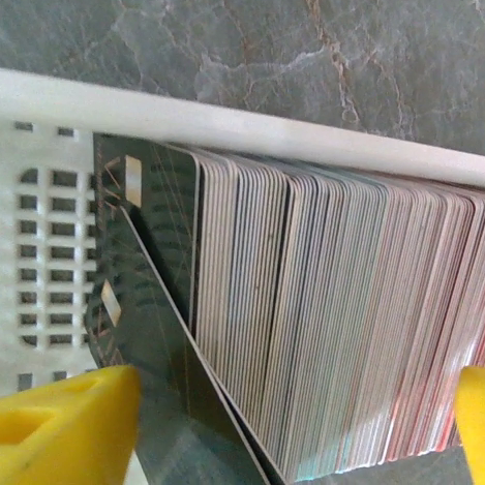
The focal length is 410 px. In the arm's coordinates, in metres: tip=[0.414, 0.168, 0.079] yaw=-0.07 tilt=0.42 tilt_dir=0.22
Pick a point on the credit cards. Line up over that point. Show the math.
Credit cards: pixel (376, 320)
Where the gripper would land: (293, 375)
Offset right in the image ≈ 0.022 m
Offset up in the image ≈ 0.011 m
Image right, in the arm's axes = (cos(yaw), sin(yaw)) = (cos(-0.07), sin(-0.07)) = (0.998, -0.070)
Image up, in the arm's axes = (-sin(yaw), cos(yaw)) = (0.070, 0.998)
Move = offset right * image right + offset up * image up = 0.022 * (0.998, -0.070) + 0.011 * (0.070, 0.998) = (0.023, 0.009) m
Goal = tip + move = (0.414, 0.168) + (0.023, 0.009) = (0.437, 0.177) m
Distance to move = sqrt(0.023^2 + 0.009^2) = 0.025 m
Lined up already (within 0.02 m)? 0.025 >= 0.02, so no
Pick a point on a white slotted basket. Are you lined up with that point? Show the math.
White slotted basket: pixel (25, 247)
Where the gripper would land: (293, 375)
Offset right in the image ≈ -0.061 m
Offset up in the image ≈ 0.022 m
Image right, in the arm's axes = (cos(yaw), sin(yaw)) = (cos(-0.07), sin(-0.07)) = (0.998, -0.070)
Image up, in the arm's axes = (-sin(yaw), cos(yaw)) = (0.070, 0.998)
Move = offset right * image right + offset up * image up = -0.061 * (0.998, -0.070) + 0.022 * (0.070, 0.998) = (-0.059, 0.026) m
Goal = tip + move = (0.414, 0.168) + (-0.059, 0.026) = (0.355, 0.194) m
Distance to move = sqrt((-0.059)^2 + 0.026^2) = 0.064 m
Lined up (within 0.02 m)? 0.064 >= 0.02, so no
